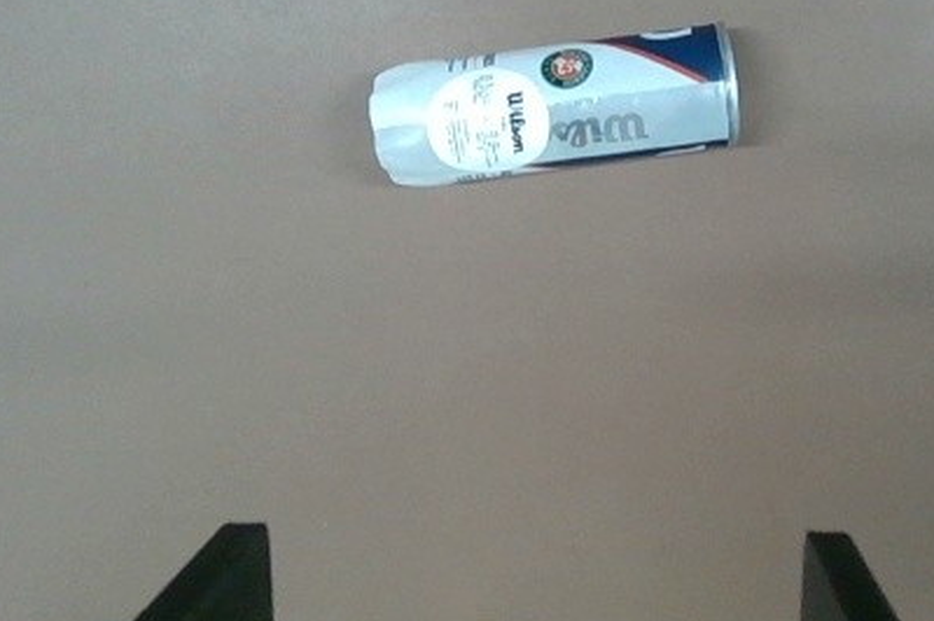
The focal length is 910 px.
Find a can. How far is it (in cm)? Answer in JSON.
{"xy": [545, 108], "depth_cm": 51.5}
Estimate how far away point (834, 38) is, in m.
0.575
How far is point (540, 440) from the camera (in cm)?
63.4
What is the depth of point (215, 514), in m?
0.651
